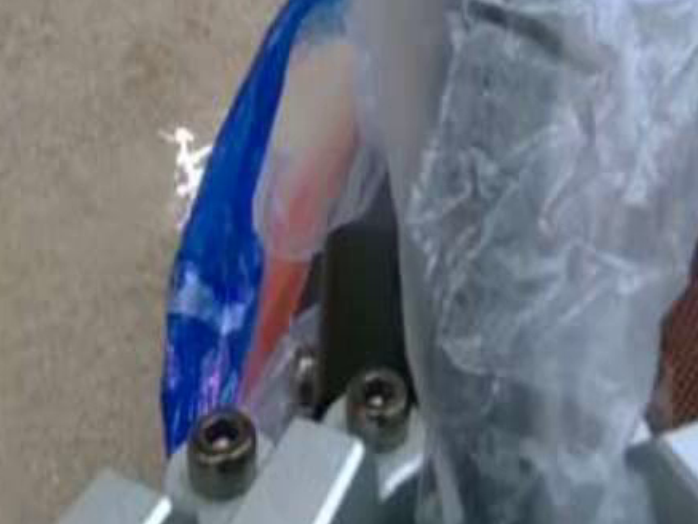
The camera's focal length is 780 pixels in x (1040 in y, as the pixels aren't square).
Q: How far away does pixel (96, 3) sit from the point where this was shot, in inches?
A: Estimated at 16.6in.
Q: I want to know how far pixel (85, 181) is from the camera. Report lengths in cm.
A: Approximately 40.0cm.
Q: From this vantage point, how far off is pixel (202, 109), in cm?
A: Estimated at 42.7cm.
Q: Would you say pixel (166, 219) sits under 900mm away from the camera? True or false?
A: true
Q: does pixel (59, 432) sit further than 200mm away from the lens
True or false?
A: true
